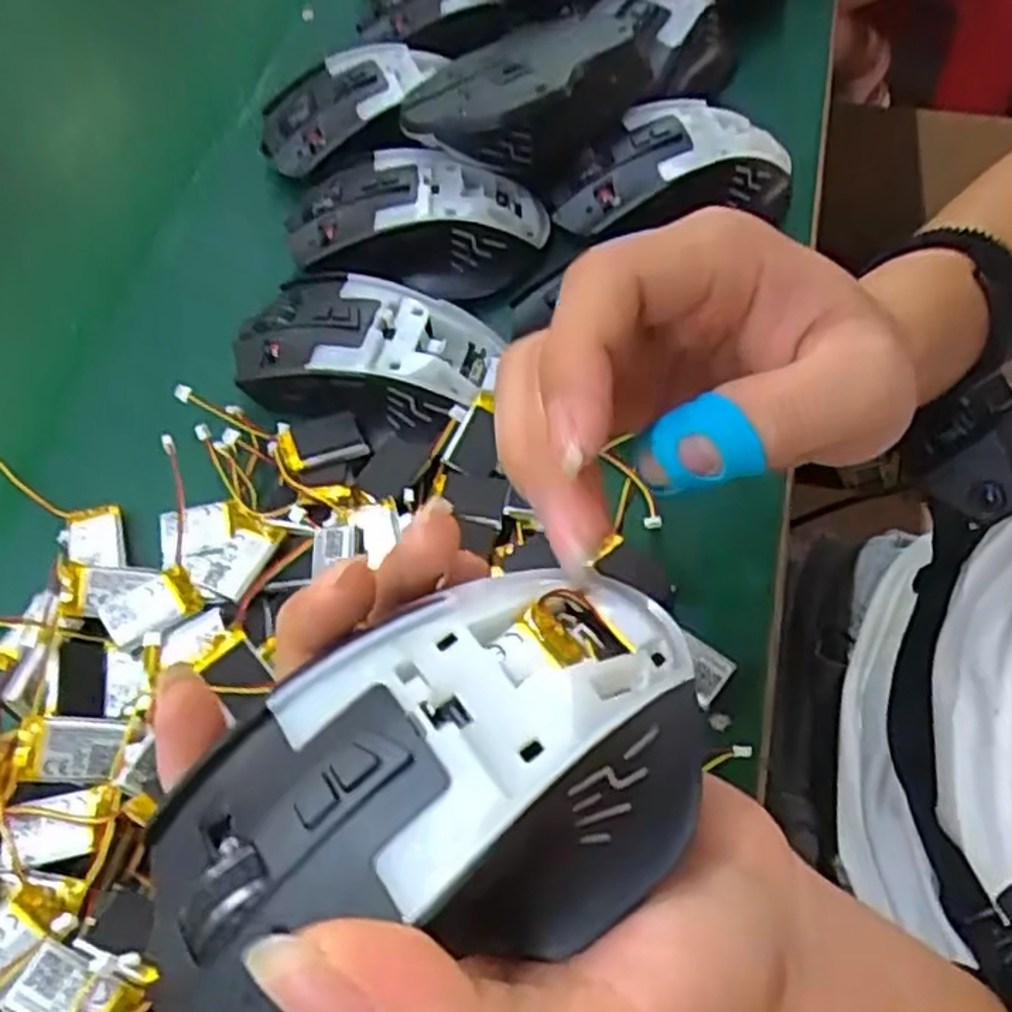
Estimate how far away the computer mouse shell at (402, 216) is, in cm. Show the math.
Opposite edges: (304, 195), (547, 245)
Physical size ≈ 11.0 cm
Size in the image = √((547 − 304)² + (245 − 195)²) = 248 px
Focal length ≈ 880 px
Distance = focal length × physical size / size in the image = 880 × 11.0 / 248 = 39.0 cm
